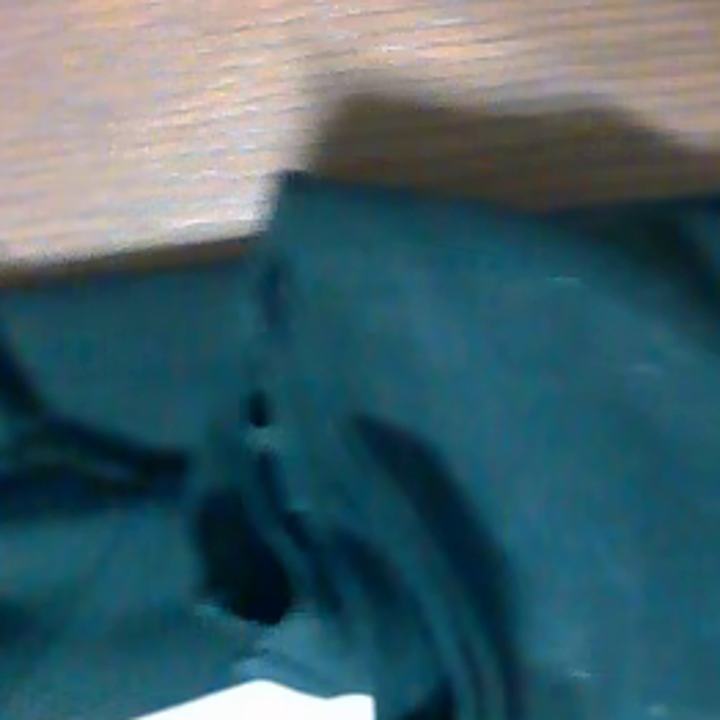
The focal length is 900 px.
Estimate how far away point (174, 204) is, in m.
0.22
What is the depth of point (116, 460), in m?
0.21
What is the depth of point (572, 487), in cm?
19.5
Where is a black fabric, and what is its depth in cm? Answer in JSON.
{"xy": [537, 474], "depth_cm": 19.4}
